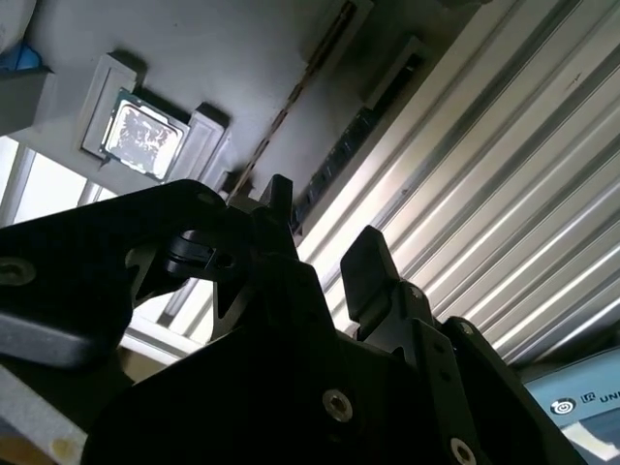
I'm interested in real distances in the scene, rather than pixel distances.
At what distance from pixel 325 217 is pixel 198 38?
0.119 m

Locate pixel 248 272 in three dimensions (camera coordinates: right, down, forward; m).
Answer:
(-0.017, 0.011, 0.105)

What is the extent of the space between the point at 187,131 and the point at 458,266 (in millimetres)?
189

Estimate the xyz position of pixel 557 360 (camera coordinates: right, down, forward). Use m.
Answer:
(0.195, 0.101, 0.298)

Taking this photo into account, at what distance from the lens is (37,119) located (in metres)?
0.201

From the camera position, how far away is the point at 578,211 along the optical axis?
0.236 m

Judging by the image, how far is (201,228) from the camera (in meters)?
0.095

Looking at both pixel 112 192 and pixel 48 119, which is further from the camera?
pixel 112 192

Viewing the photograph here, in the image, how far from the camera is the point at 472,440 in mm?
67

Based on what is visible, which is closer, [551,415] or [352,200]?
[352,200]

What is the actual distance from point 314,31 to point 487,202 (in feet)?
0.467

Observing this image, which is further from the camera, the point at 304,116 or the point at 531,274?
the point at 531,274

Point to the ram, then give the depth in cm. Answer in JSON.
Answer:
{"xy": [334, 165], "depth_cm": 20.7}

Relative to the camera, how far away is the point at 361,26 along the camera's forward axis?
181 mm

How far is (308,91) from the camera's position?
0.196 m

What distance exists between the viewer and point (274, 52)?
187 millimetres

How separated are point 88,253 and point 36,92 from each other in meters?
0.167

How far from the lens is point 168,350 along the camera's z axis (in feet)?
0.972
